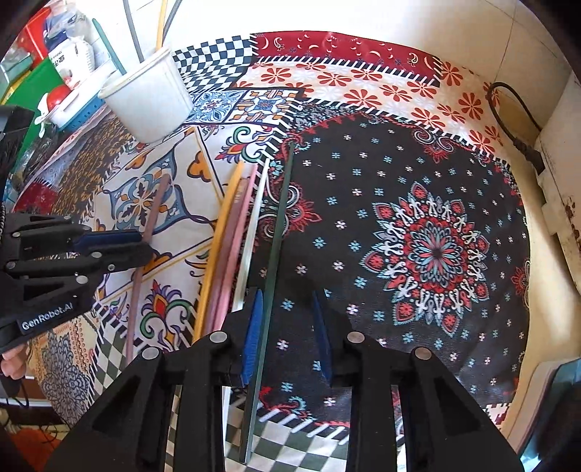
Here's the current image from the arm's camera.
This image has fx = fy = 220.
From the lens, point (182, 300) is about 136 mm away.
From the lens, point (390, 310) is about 118 mm away.
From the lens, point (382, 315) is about 118 mm away.
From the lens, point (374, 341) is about 71 mm away.
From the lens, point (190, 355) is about 65 mm away.
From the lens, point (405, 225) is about 137 mm away.
